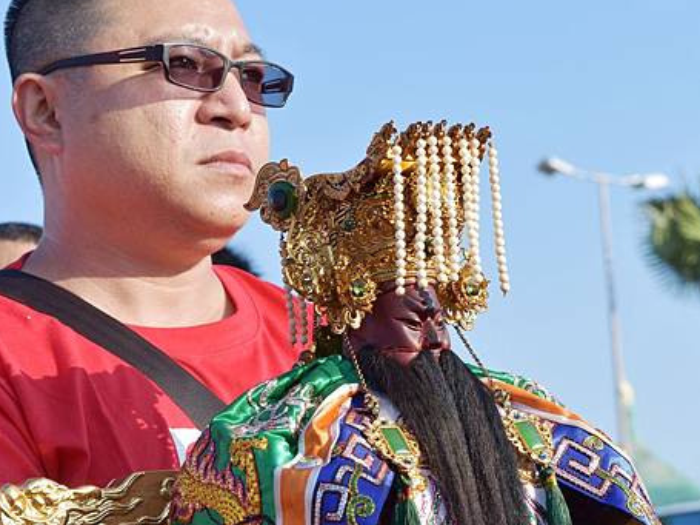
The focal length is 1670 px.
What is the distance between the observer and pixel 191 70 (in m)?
3.81

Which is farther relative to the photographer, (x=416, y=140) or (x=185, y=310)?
(x=185, y=310)

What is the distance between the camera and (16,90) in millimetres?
4028

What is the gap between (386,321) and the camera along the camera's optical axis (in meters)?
2.94

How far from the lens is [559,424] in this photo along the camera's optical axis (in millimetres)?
2999

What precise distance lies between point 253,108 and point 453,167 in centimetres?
110

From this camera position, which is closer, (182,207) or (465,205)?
(465,205)

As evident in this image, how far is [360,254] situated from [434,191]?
19cm

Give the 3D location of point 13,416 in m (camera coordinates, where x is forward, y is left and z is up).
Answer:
(3.44, 0.69, -0.32)

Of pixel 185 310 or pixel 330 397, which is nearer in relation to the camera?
pixel 330 397

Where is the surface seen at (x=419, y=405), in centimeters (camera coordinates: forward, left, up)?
(284, -12, -24)

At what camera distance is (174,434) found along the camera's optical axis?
3.52 m

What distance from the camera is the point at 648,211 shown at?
18.4 metres

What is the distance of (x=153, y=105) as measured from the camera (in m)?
3.76

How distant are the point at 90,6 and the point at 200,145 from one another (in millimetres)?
472

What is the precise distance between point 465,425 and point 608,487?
0.28 metres

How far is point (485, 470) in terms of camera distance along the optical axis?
2.80 metres

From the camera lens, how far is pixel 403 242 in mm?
2874

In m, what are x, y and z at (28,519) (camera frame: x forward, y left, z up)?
(3.07, 0.59, -0.47)

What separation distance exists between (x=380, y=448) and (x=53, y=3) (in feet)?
5.76

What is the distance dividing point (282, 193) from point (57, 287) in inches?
35.5
